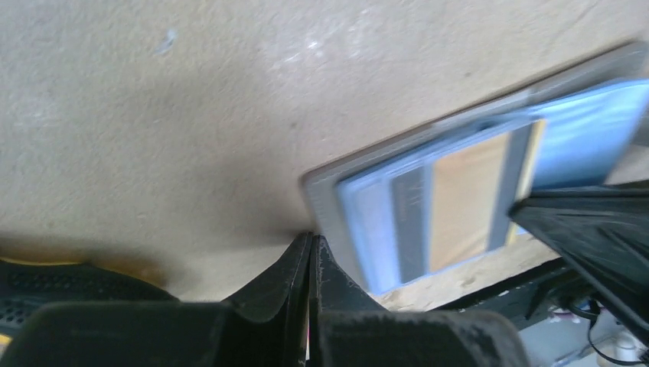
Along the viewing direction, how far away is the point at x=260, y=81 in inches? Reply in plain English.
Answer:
Its depth is about 3.8 inches.
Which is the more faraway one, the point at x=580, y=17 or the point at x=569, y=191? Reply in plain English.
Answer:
It would be the point at x=569, y=191.
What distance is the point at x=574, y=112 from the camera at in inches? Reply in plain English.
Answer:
Somewhere near 5.6 inches.
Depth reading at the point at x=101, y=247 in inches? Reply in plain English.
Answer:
The point at x=101, y=247 sits about 4.6 inches away.
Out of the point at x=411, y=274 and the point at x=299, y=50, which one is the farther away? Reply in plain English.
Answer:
The point at x=411, y=274 is deeper.
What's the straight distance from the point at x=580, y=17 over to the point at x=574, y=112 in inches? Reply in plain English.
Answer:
Straight line: 1.6 inches.
